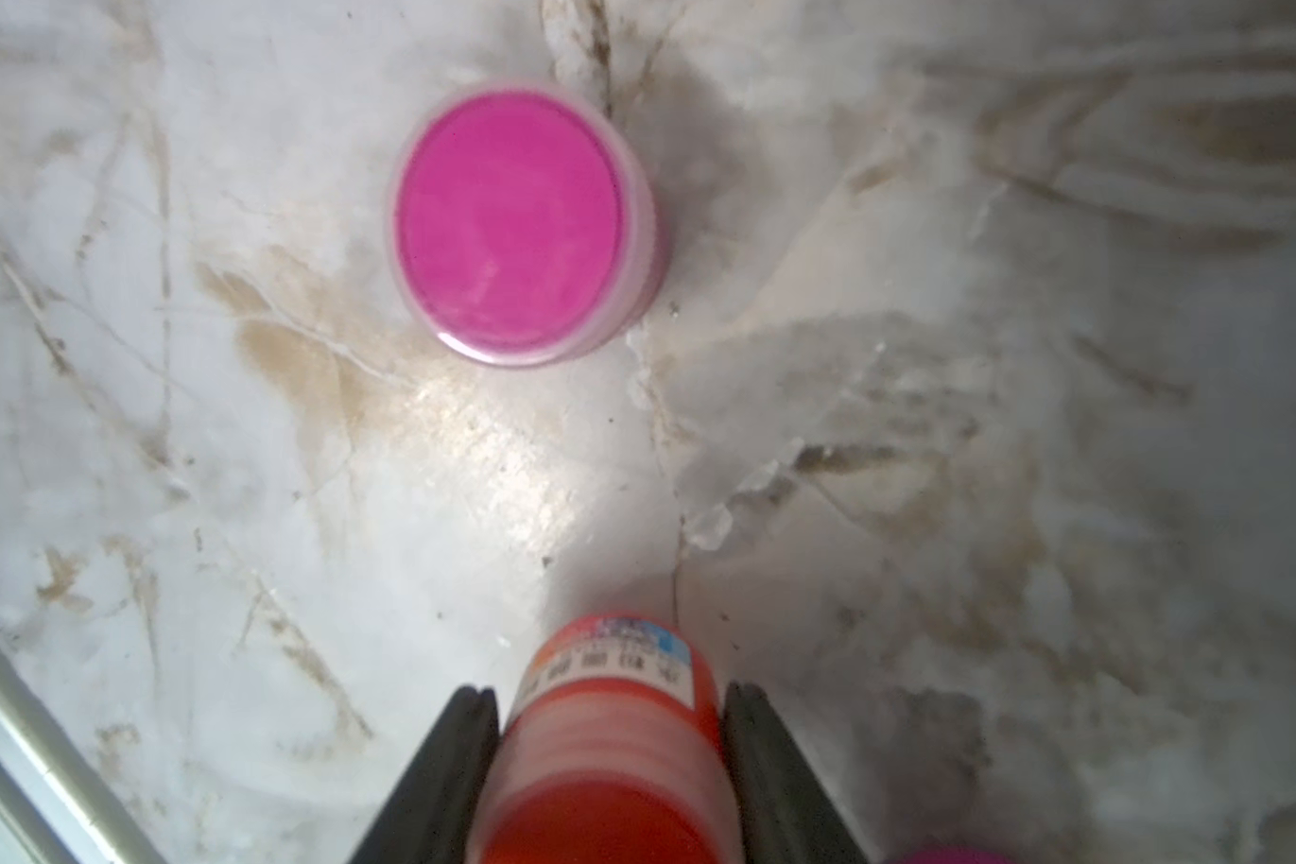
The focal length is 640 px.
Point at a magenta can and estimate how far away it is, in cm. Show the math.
Pixel: (526, 228)
Opposite edges: (392, 259), (650, 187)
Size in pixels = sqrt((650 - 392)^2 + (259 - 187)^2) = 268 px
Real size ≈ 3.3 cm
Depth = focal length * real size / size in pixels = 640 * 3.3 / 268 = 7.9 cm
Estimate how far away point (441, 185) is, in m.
0.078
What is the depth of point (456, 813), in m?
0.071
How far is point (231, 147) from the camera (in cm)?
12.1
